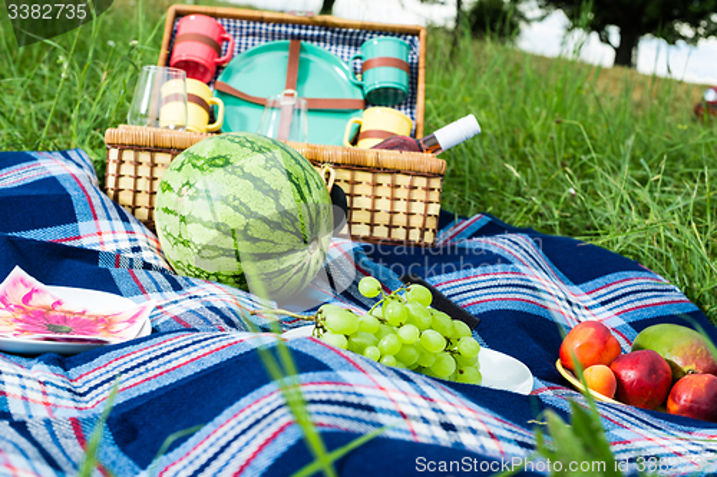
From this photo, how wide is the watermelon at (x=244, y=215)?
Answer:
Approximately 177 mm.
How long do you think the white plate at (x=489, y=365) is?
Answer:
Approximately 217 mm.
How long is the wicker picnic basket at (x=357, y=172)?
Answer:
Approximately 435 mm.
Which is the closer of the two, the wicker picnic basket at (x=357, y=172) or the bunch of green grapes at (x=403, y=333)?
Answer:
The bunch of green grapes.
